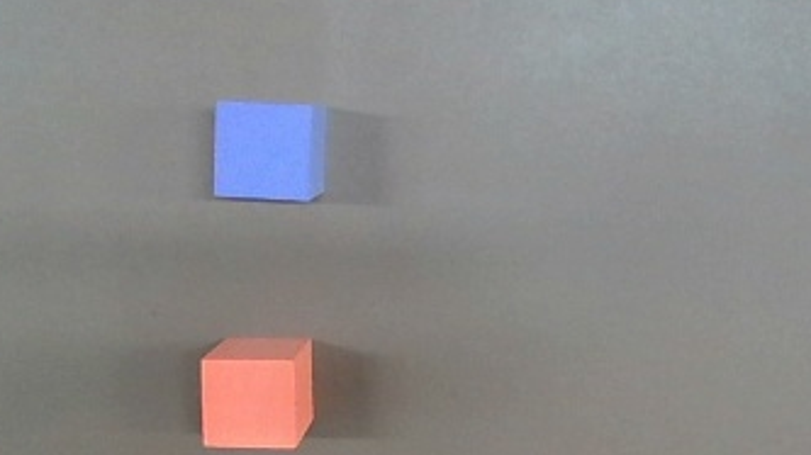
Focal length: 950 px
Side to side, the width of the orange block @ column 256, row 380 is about seven centimetres.
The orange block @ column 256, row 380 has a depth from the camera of sixty-two centimetres.
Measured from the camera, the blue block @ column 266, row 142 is sixty centimetres away.
